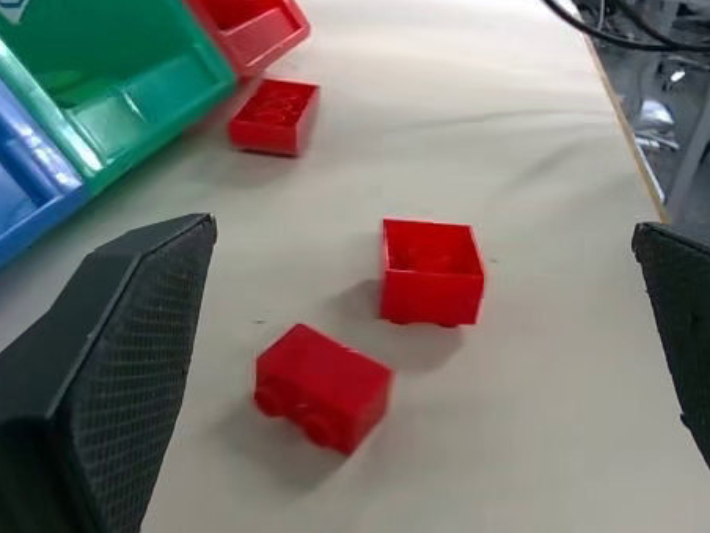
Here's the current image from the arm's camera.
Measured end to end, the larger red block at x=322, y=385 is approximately four centimetres.
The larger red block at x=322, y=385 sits sixteen centimetres from the camera.
